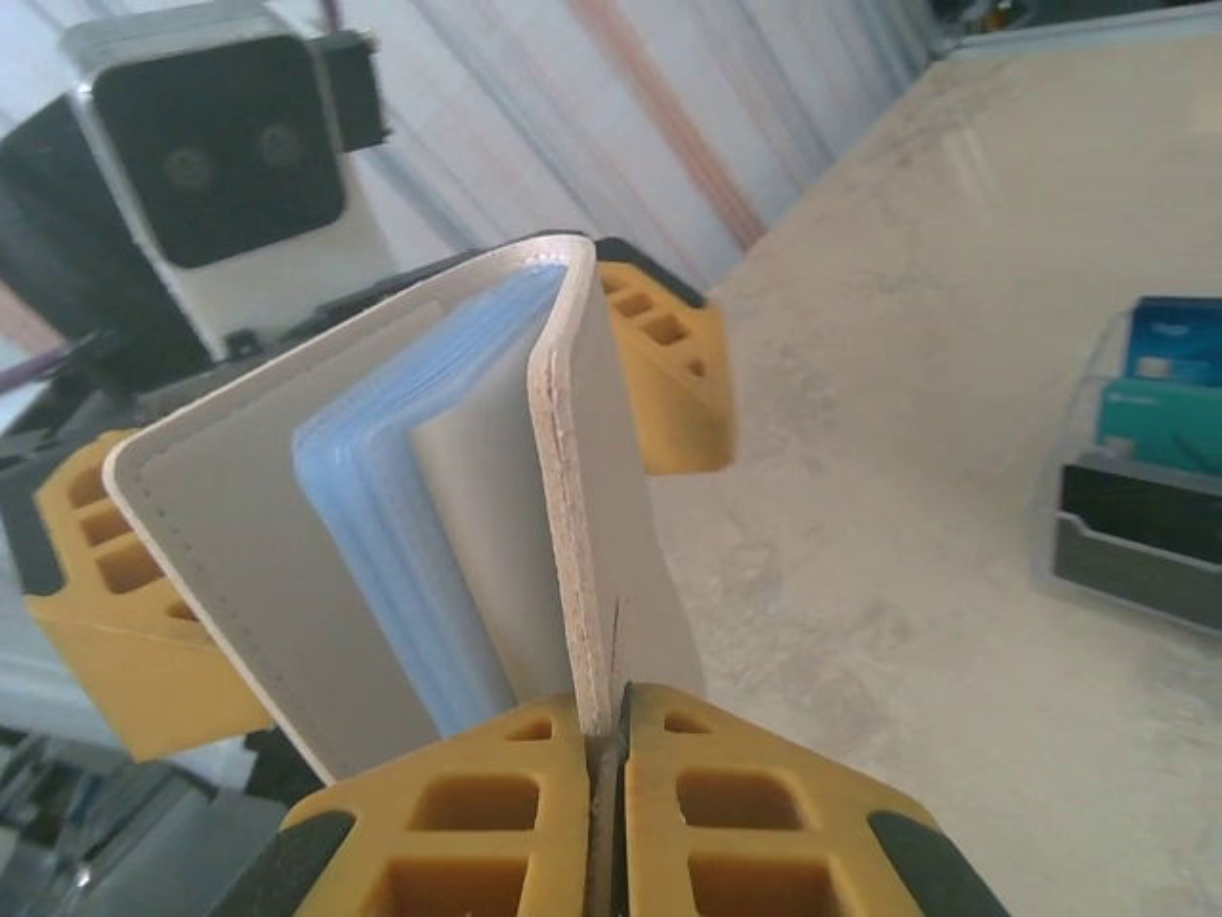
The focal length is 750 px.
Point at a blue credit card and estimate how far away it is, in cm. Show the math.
Pixel: (1177, 329)
Edges: (1173, 380), (1176, 296)
Size in pixels = √((1176 - 1173)² + (380 - 296)²) = 84 px
Actual size ≈ 3.6 cm
Distance from the camera = focal length × actual size / size in pixels = 750 × 3.6 / 84 = 32.1 cm
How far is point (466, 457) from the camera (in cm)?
8.3
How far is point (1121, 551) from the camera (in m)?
0.306
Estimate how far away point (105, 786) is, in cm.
92.3
